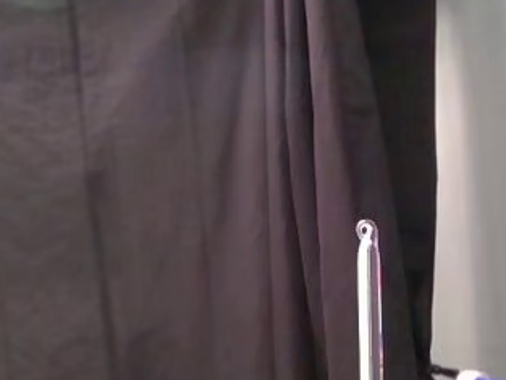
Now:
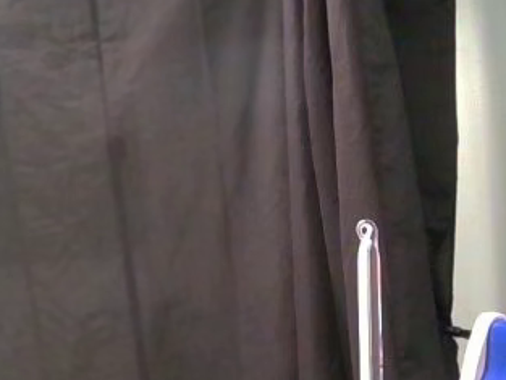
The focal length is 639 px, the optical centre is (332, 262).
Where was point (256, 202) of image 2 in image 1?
[235, 239]
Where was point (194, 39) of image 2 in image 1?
[176, 75]
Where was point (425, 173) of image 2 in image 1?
[405, 211]
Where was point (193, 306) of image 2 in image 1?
[170, 343]
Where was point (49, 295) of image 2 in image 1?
[23, 331]
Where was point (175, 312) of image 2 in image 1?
[152, 349]
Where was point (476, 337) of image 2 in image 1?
out of view
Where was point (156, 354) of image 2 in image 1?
out of view
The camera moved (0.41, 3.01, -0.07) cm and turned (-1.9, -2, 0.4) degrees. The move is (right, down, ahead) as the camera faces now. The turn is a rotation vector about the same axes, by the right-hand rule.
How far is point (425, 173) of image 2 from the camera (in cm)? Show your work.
In image 1: (405, 211)
Lens distortion: small
Corrected for the turn = (405, 211) rotated by (1.9, 2, -0.4) degrees = (428, 189)
Shift in y = 189 - 173 = 16 px
Pixels from centre = 189 - 262 = -73 px
Depth = (focal length * move down - pixels from centre * move ahead) / shift = (639 * 3.01 - (-73) * (-0.07)) / 16 = (1923.39 - 5.11) / 16 = 1918.28 / 16 = 119.9 cm
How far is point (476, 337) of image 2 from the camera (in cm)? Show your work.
In image 1: out of view, so can't triangulate
Depth by eye ≈ 51.1 cm
